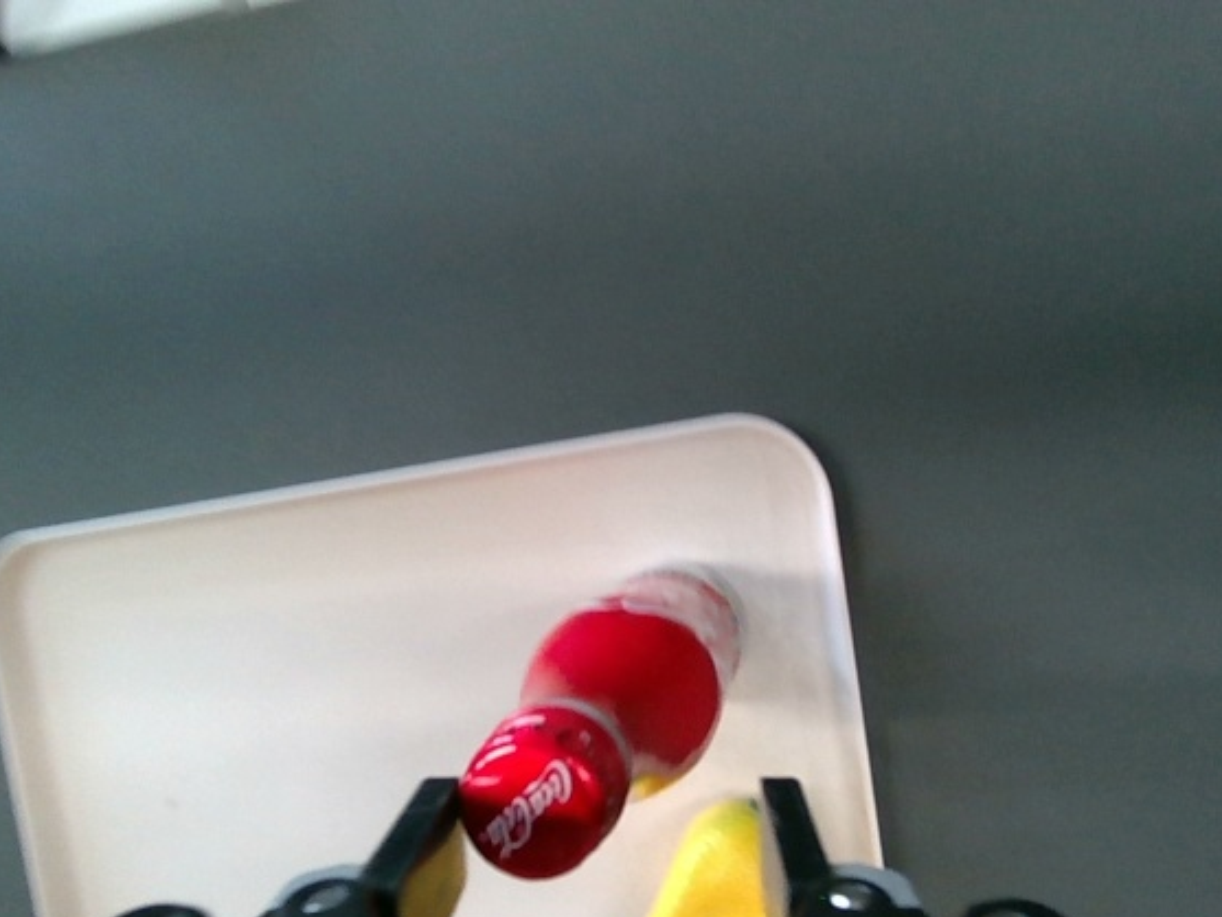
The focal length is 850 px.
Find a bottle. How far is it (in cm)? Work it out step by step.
Pixel: (626, 685)
Opposite edges: (525, 673), (685, 769)
Span in pixels = sqrt((685 - 525)^2 + (769 - 673)^2) = 187 px
True span: about 4.6 cm
Depth = focal length * true span / span in pixels = 850 * 4.6 / 187 = 20.9 cm
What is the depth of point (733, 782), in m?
0.337
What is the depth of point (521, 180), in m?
0.340
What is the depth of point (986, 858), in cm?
32.2
